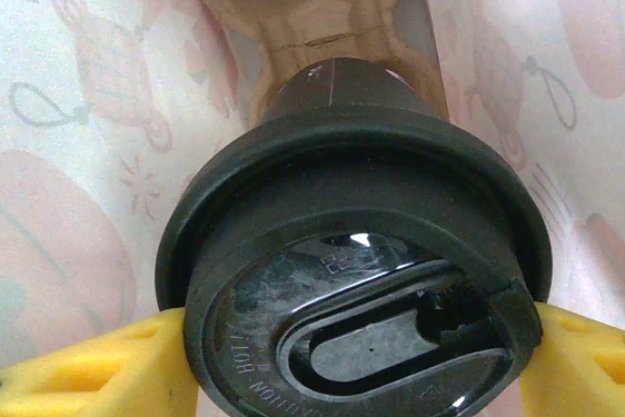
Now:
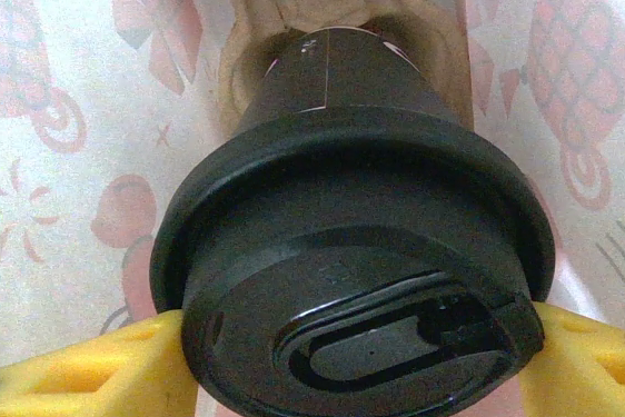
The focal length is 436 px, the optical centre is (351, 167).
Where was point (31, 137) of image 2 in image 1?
[145, 139]
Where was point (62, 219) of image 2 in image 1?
[162, 195]
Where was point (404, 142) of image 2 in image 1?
moved
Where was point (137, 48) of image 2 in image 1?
[200, 84]
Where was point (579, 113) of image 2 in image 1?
[505, 109]
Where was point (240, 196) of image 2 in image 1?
moved
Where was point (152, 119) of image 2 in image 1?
[210, 135]
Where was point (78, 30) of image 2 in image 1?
[166, 72]
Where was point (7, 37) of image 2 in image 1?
[133, 76]
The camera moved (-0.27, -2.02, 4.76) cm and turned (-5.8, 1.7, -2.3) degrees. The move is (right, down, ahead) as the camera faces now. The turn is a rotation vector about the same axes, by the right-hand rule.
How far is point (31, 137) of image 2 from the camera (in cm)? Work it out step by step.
Match in image 1: (145, 139)
Lens distortion: small
Corrected for the turn = (145, 139) rotated by (5.8, -1.7, 2.3) degrees = (128, 85)
Parallax in x = 128 − 31 = 97 px
Pixels from centre = 128 − 351 = -223 px
Depth = (focal length × move right − pixels from centre × move ahead) / parallax = (436 × (-0.27) − (-223) × 4.76) / 97 = (-117.72 − (-1061.48)) / 97 = 943.76 / 97 = 9.7 cm
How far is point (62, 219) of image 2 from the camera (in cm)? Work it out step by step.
Match in image 1: (162, 195)
Lens distortion: small
Corrected for the turn = (162, 195) rotated by (5.8, -1.7, 2.3) degrees = (146, 143)
Parallax in x = 146 − 62 = 84 px
Pixels from centre = 146 − 351 = -205 px
Depth = (focal length × move right − pixels from centre × move ahead) / parallax = (436 × (-0.27) − (-205) × 4.76) / 84 = (-117.72 − (-975.8)) / 84 = 858.08 / 84 = 10.2 cm
